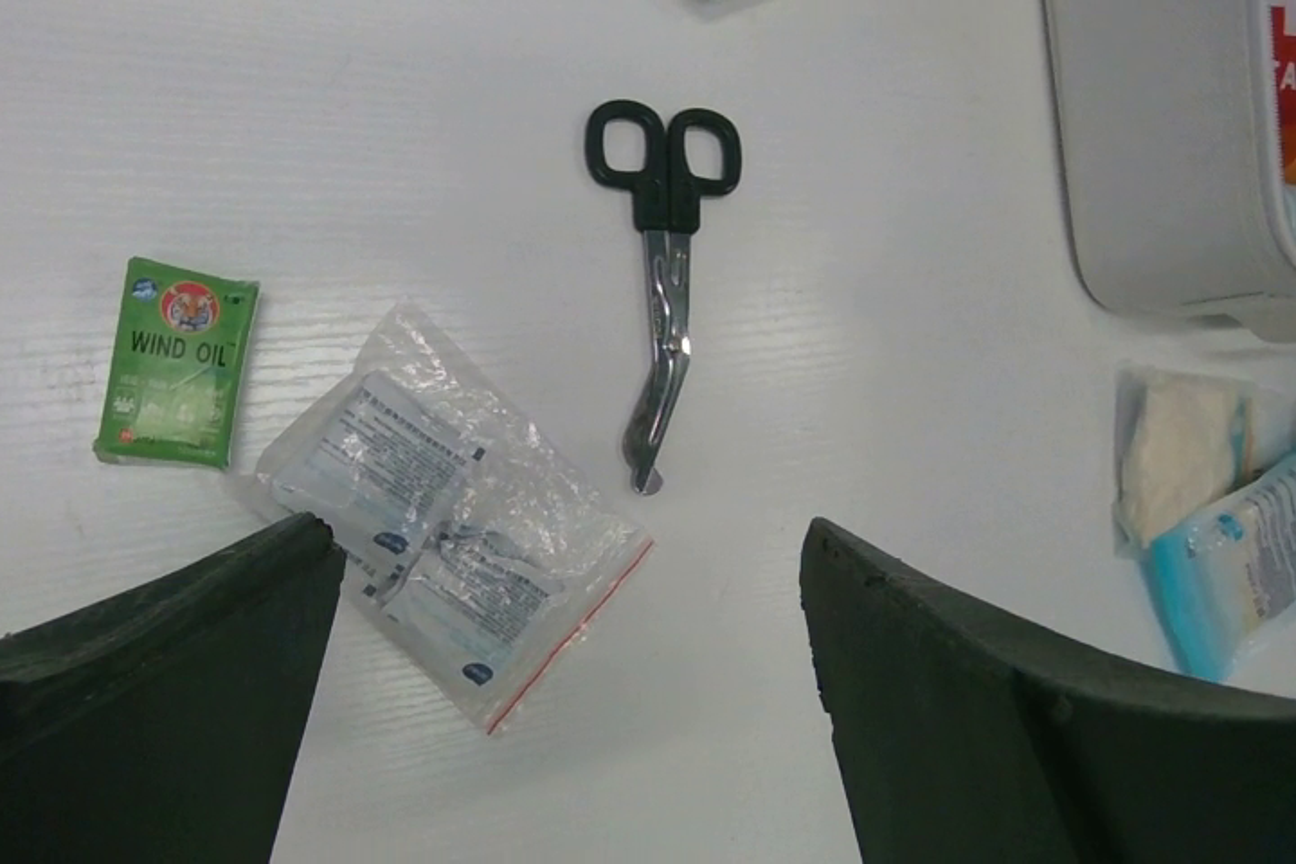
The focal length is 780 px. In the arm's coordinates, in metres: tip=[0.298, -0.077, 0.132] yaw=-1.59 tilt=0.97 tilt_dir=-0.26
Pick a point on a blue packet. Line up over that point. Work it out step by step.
Blue packet: at (1244, 566)
Going straight down, the gripper lands at: (462, 502)
Error right in the image ≈ 0.385 m
Error up in the image ≈ -0.035 m
Image right, in the arm's axes = (cos(yaw), sin(yaw)) = (cos(-1.59), sin(-1.59)) = (-0.019, -1.000)
Image up, in the arm's axes = (-sin(yaw), cos(yaw)) = (1.000, -0.019)
Move = error right · image right + error up · image up = 0.385 · (-0.019, -1.000) + (-0.035) · (1.000, -0.019) = (-0.042, -0.384) m
Target = tip + move = (0.298, -0.077) + (-0.042, -0.384) = (0.256, -0.461) m
Length of the move = √((-0.042)² + (-0.384)²) = 0.386 m
Lined up before moving (within 0.02 m)? 0.386 ≥ 0.02, so no
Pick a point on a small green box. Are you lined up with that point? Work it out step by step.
Small green box: at (189, 310)
Going straight down, the gripper lands at: (462, 502)
Error right in the image ≈ -0.082 m
Error up in the image ≈ 0.055 m
Image right, in the arm's axes = (cos(yaw), sin(yaw)) = (cos(-1.59), sin(-1.59)) = (-0.019, -1.000)
Image up, in the arm's axes = (-sin(yaw), cos(yaw)) = (1.000, -0.019)
Move = error right · image right + error up · image up = -0.082 · (-0.019, -1.000) + 0.055 · (1.000, -0.019) = (0.057, 0.081) m
Target = tip + move = (0.298, -0.077) + (0.057, 0.081) = (0.355, 0.004) m
Length of the move = √(0.057² + 0.081²) = 0.099 m
Lined up (within 0.02 m)? 0.099 ≥ 0.02, so no
